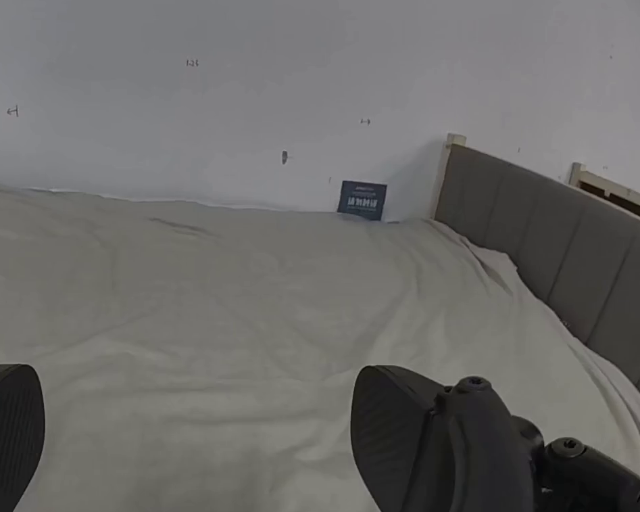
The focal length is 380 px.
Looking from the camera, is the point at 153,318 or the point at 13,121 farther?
the point at 13,121

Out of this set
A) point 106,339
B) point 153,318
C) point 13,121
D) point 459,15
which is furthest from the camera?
point 459,15

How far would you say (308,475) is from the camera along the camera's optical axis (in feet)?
1.399

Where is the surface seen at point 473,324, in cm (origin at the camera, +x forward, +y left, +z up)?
(78.7, -32.8, -14.7)

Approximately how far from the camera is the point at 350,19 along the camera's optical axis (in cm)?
113.9

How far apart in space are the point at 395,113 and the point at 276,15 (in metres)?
0.533

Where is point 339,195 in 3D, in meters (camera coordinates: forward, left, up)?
(1.387, -0.074, 0.212)

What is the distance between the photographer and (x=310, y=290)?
2.684 ft

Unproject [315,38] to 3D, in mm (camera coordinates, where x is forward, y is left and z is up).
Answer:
(1138, -23, 700)

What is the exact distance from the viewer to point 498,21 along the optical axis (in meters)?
1.275

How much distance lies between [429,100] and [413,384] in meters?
1.411

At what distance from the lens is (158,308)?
24.93 inches

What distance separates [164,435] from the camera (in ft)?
1.374

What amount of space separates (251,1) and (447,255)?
3.218 ft

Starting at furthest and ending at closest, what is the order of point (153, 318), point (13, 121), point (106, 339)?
point (13, 121) → point (153, 318) → point (106, 339)

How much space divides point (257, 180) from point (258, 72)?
1.202ft

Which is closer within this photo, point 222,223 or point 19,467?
point 19,467

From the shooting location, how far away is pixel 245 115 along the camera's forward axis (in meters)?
1.182

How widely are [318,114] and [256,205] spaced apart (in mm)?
382

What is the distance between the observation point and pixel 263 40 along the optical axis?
3.599 feet

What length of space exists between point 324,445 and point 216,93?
106.3cm

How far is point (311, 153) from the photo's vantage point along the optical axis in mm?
1296

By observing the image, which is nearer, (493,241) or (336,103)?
(493,241)
